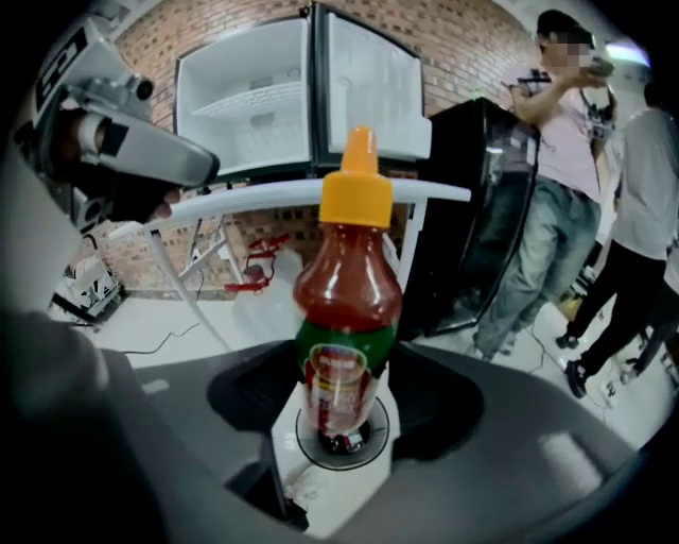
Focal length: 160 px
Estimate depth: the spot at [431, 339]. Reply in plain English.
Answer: The spot at [431, 339] is at a depth of 74.3 centimeters.
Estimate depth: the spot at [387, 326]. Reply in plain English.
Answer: The spot at [387, 326] is at a depth of 6.6 centimeters.
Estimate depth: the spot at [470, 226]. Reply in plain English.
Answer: The spot at [470, 226] is at a depth of 44.3 centimeters.
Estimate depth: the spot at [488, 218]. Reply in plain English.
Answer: The spot at [488, 218] is at a depth of 44.3 centimeters.
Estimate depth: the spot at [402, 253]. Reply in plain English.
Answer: The spot at [402, 253] is at a depth of 40.4 centimeters.
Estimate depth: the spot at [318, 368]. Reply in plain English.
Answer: The spot at [318, 368] is at a depth of 6.8 centimeters.
